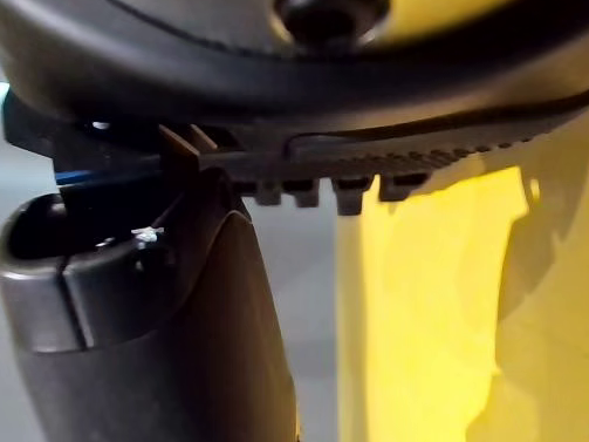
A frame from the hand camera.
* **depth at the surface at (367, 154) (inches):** 3
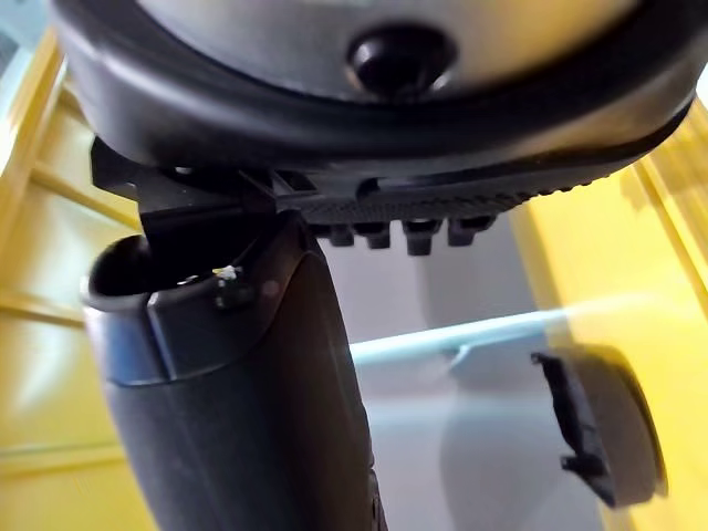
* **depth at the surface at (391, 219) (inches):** 4
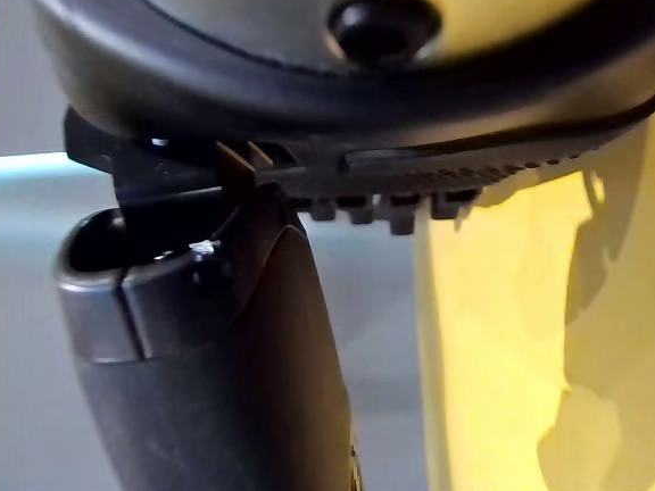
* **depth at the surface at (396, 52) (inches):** 2
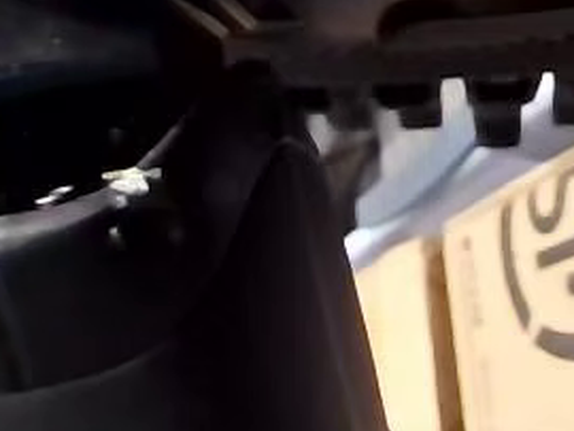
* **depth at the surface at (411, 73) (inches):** 3
